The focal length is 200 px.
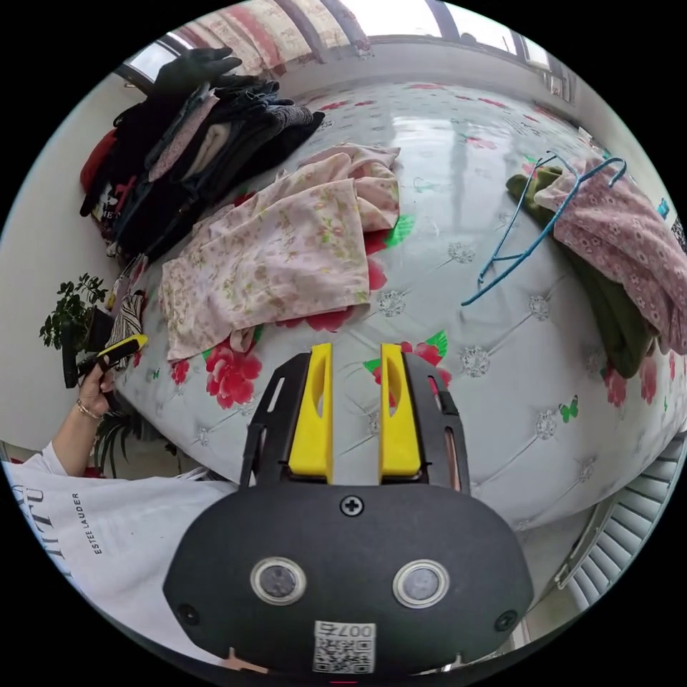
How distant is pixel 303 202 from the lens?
0.236 meters

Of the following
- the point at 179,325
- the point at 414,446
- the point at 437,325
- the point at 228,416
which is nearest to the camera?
the point at 414,446

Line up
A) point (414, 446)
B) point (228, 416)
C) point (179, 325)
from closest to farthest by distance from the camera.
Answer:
point (414, 446) < point (228, 416) < point (179, 325)

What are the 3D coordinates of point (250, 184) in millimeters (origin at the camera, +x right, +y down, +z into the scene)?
(-264, -466, 418)

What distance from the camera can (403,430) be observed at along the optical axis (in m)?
0.069

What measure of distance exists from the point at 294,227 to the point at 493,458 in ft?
1.231

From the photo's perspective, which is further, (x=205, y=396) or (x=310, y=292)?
(x=205, y=396)

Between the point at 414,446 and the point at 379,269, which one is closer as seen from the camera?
the point at 414,446

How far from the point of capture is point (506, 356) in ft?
0.572

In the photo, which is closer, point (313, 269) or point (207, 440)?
point (313, 269)

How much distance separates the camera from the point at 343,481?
0.642 feet

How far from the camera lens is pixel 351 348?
22.6cm

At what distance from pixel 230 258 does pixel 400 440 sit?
399 millimetres

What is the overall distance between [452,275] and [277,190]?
0.317m

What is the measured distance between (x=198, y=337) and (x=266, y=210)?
0.251 meters

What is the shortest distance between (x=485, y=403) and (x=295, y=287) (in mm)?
254

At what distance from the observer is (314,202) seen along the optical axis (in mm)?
232

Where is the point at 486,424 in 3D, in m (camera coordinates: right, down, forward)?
(0.146, 0.077, 0.167)

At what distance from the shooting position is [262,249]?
0.269m

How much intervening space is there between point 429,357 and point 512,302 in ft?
0.409

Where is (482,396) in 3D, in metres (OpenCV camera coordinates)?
(0.143, 0.048, 0.174)

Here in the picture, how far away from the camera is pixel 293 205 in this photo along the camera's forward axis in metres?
0.242

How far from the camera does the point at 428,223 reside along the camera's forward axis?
0.759 feet
